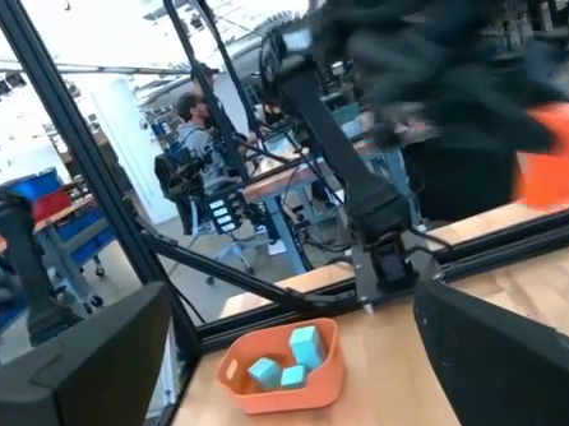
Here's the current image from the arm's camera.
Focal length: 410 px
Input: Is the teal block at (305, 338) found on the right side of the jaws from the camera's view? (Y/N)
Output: Y.
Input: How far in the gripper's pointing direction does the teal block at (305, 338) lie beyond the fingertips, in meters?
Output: Around 0.325m.
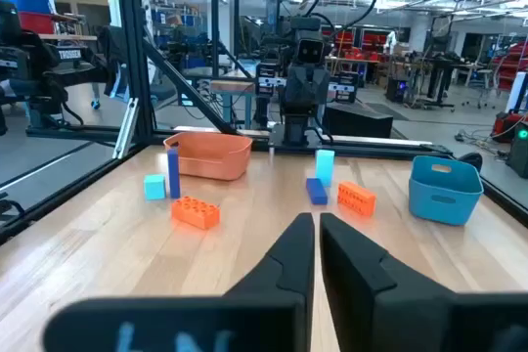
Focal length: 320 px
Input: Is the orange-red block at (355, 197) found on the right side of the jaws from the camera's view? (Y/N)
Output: Y.
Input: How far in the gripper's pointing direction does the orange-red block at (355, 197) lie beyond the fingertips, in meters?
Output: Around 0.351m.
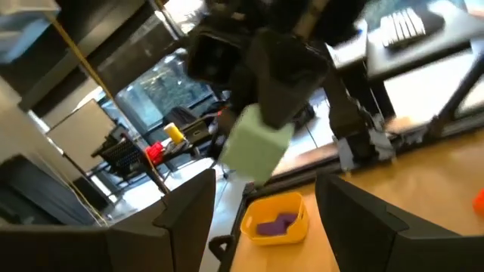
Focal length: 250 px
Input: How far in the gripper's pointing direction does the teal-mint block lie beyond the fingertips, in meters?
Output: Around 0.040m.
